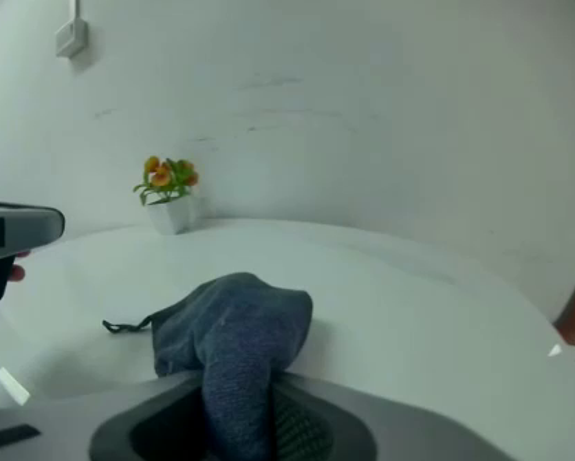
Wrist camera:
<question>Distance of the spot at (372, 160) relative to the spot at (257, 182), in cm?</question>
<answer>Measured in 3D, the distance from the spot at (257, 182) to the spot at (372, 160) is 23.2 cm.</answer>
<question>Give me the depth of the spot at (226, 251). In cm, please.</question>
<answer>Along the camera's viewing axis, the spot at (226, 251) is 30.1 cm out.</answer>
<question>Tell me how far it is between the blue cloth @ (234, 350) and the spot at (131, 423). In cm, please.</question>
<answer>Taking depth into account, the blue cloth @ (234, 350) and the spot at (131, 423) are 5.1 cm apart.</answer>
<question>What's the camera depth reading for the blue cloth @ (234, 350), in cm?</question>
<answer>The photo places the blue cloth @ (234, 350) at a depth of 8.0 cm.</answer>
<question>Please tell me whether the spot at (257, 182) or the spot at (405, 362) is farther from the camera.</question>
<answer>Of the pair the spot at (257, 182) and the spot at (405, 362), the one farther out is the spot at (257, 182).</answer>
<question>How far into the scene is the spot at (293, 92), counting from the camera, in cm?</question>
<answer>The distance from the camera to the spot at (293, 92) is 37.8 cm.</answer>
<question>Checking: how far is the spot at (405, 362) from the spot at (340, 328), in cm?</question>
<answer>The spot at (340, 328) lies at a distance from the spot at (405, 362) of about 5.6 cm.</answer>
